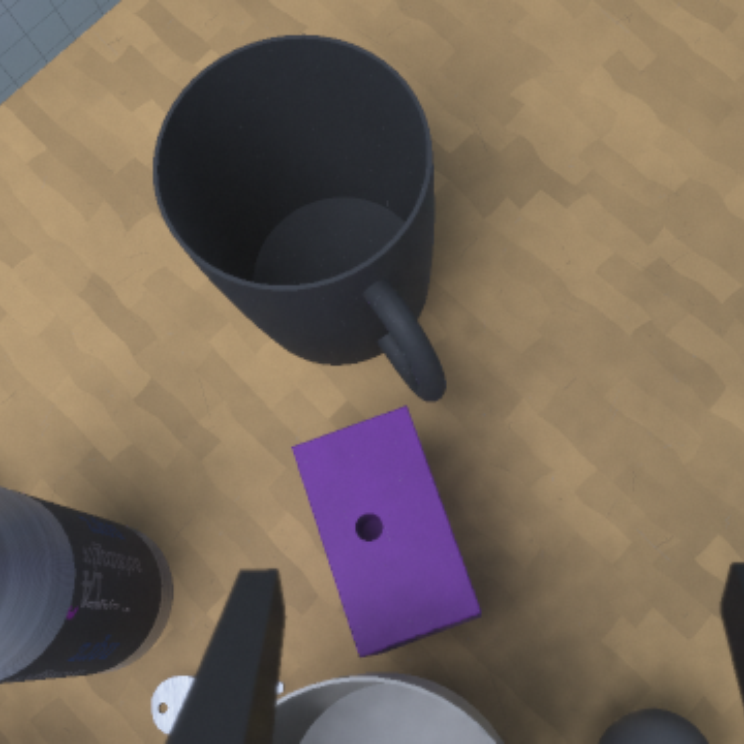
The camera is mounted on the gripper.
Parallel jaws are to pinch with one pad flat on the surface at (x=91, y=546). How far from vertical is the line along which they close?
90°
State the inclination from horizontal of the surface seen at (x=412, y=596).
0°
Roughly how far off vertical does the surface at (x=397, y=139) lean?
3°
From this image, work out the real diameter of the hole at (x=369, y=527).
1 cm
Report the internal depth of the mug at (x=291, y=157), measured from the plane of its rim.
11 cm
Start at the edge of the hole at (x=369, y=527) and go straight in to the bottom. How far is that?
2 cm
